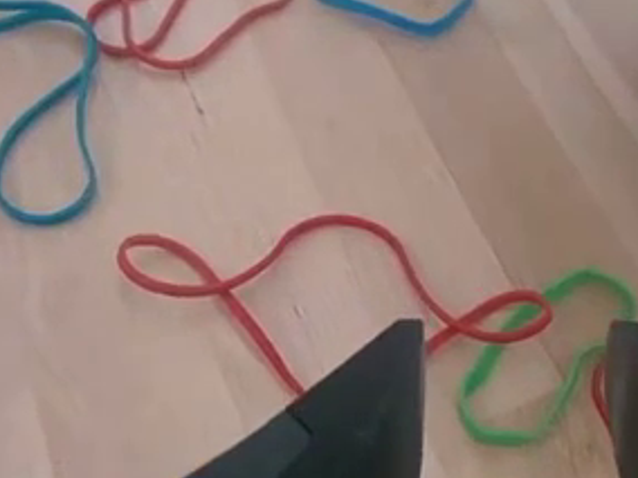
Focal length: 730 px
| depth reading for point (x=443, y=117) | 0.267 meters |
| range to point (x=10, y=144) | 0.241 meters |
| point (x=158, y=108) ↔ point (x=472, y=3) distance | 0.138 meters |
